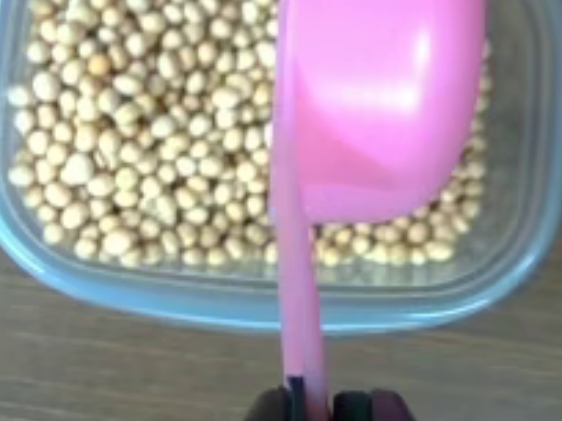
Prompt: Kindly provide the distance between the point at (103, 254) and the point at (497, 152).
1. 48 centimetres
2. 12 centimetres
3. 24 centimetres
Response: 2.

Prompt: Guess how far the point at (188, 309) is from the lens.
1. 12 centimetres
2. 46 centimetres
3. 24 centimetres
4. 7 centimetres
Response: 3.

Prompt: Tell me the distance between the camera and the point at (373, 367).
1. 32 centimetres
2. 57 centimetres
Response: 1.

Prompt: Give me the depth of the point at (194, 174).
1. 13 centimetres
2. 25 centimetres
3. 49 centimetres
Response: 2.

